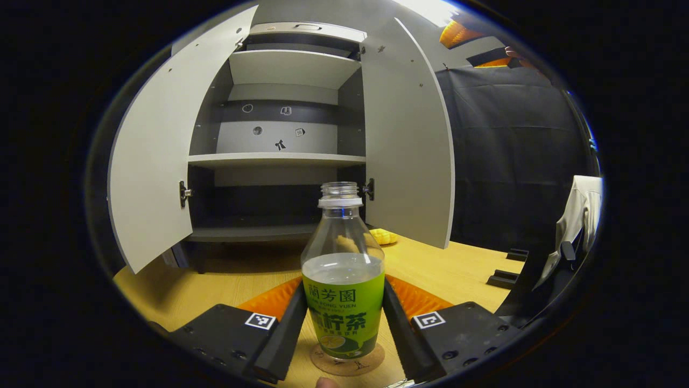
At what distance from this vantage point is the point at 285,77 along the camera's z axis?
5.69 inches

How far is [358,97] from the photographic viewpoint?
13.7 centimetres

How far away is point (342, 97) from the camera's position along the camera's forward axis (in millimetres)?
170

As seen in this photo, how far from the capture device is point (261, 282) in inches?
3.66

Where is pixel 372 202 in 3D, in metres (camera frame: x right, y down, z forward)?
(0.020, 0.004, 0.119)

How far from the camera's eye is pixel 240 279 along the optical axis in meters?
0.090

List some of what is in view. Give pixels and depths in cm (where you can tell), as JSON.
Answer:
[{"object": "clear uncapped bottle", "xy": [343, 281]}, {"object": "wooden table", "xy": [215, 281], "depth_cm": 8.0}, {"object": "small black block", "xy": [503, 278]}, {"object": "round cork coaster", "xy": [349, 365]}, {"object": "grey cabinet", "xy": [279, 156], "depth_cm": 9.6}]

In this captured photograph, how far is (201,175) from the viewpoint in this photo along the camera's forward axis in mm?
107

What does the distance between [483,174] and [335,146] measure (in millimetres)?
245

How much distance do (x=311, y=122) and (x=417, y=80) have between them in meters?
0.131

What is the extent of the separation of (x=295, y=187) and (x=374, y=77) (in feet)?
0.456

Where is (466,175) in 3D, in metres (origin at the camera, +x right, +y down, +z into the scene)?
(0.213, -0.042, 0.241)

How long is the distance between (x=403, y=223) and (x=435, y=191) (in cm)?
2.9

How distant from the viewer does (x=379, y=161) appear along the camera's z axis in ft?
0.364

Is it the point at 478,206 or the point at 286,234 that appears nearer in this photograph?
the point at 286,234

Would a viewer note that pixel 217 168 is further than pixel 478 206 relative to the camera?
No

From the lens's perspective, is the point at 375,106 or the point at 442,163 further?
the point at 375,106

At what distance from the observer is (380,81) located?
10.0 cm
